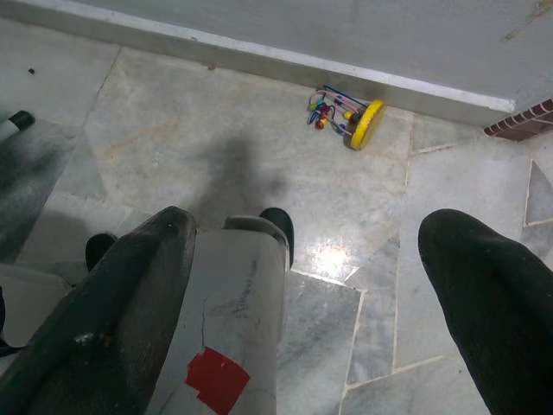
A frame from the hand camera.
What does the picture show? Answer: A colorful toy with wire and beads lies on a marble-tiled floor by a wall, with dark gripper fingers in the foreground.
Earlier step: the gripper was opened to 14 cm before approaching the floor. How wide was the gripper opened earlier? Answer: 14 cm
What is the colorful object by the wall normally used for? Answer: Children's play
How far away does the surface at (106, 79) sit from the point where this was shot, in mm? Answer: 655
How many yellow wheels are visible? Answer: One
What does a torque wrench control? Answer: How tightly a bolt is turned
